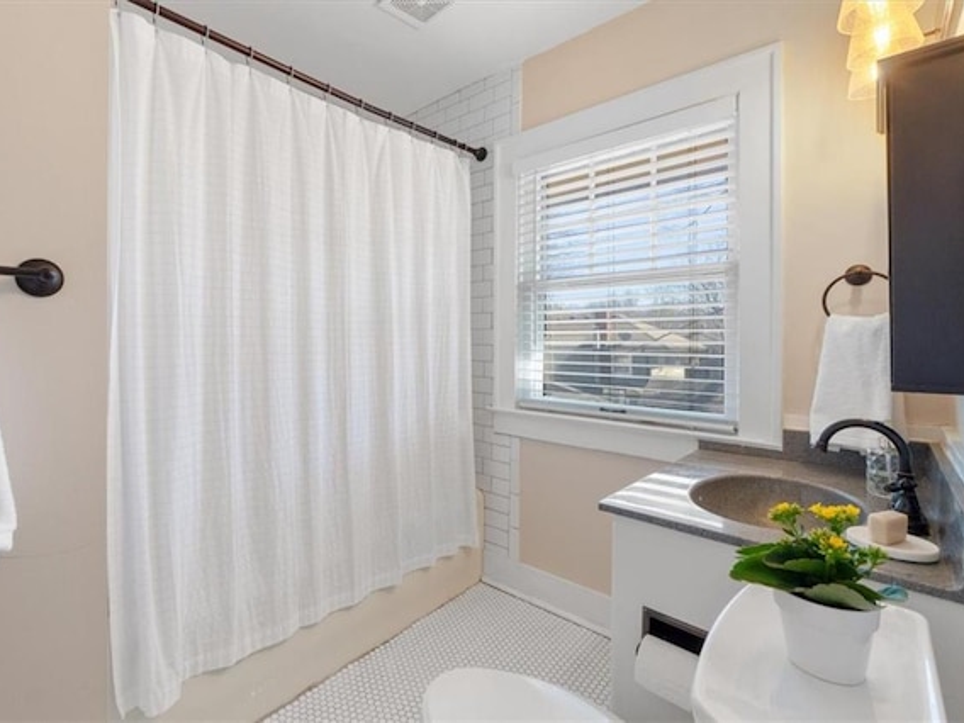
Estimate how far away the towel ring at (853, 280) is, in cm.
139.5
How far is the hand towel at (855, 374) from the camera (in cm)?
134.0
